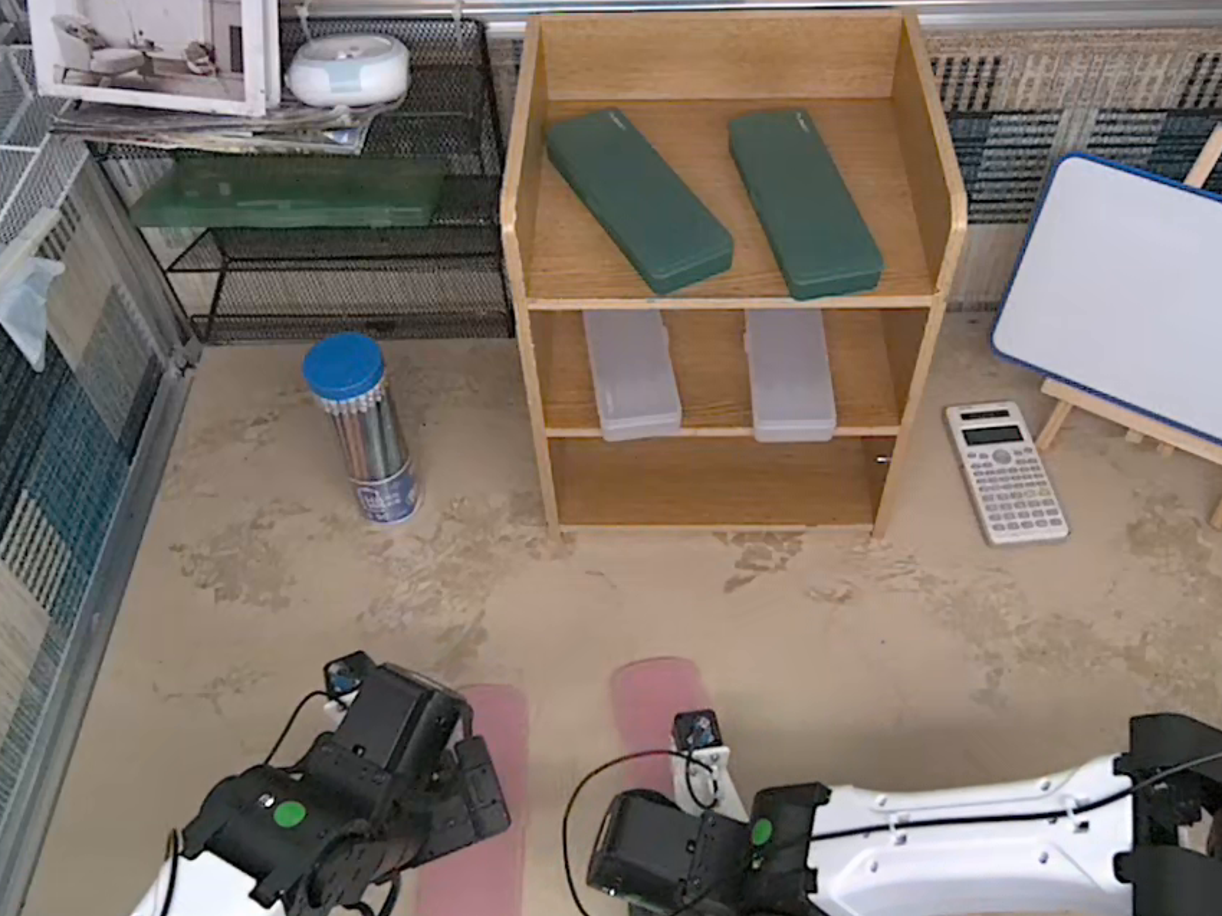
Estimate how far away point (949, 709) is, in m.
0.94
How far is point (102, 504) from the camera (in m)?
1.12
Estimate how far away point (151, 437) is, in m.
1.21
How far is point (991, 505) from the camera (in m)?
1.06
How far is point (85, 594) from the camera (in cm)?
107.9
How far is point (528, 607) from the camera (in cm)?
101.7
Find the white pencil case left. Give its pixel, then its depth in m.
(634, 377), 0.933 m
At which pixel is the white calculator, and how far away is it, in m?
(1007, 478), 1.076 m
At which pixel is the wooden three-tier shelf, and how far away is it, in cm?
(710, 237), 81.6 cm
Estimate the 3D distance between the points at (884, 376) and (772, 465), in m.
0.17
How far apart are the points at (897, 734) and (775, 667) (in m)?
0.12
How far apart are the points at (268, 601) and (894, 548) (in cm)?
59.4
